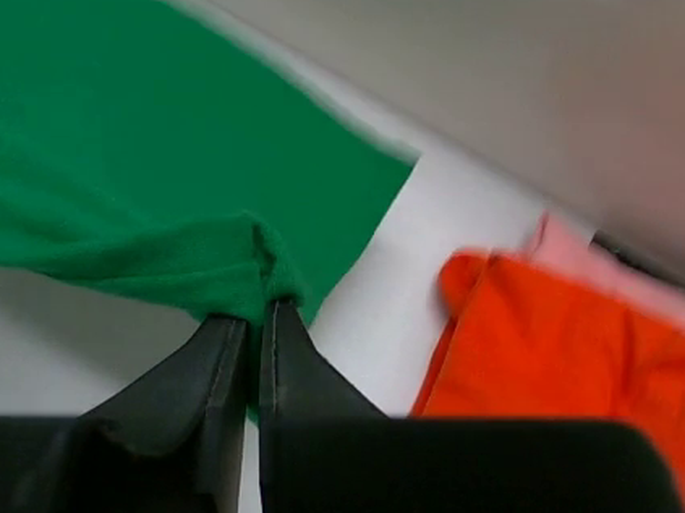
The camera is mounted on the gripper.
Which of the spot at pixel (488, 50) and the spot at pixel (305, 408) is at the greater distance from the camera? Answer in a sentence. It's the spot at pixel (488, 50).
Which has more distance from the camera: the spot at pixel (279, 449) or the spot at pixel (52, 345)? Answer in a sentence. It would be the spot at pixel (52, 345).
Which one is more distant from the lens: the spot at pixel (402, 38) or the spot at pixel (570, 216)? Tell me briefly. Farther: the spot at pixel (570, 216)
How far are the spot at pixel (488, 50) and the spot at pixel (570, 216) from each other? Answer in a sentence. It comes to 21.2 cm.
How long would a straight line from the spot at pixel (402, 38) to the spot at pixel (533, 290) be? Tell me briefly. Just about 24.6 cm.
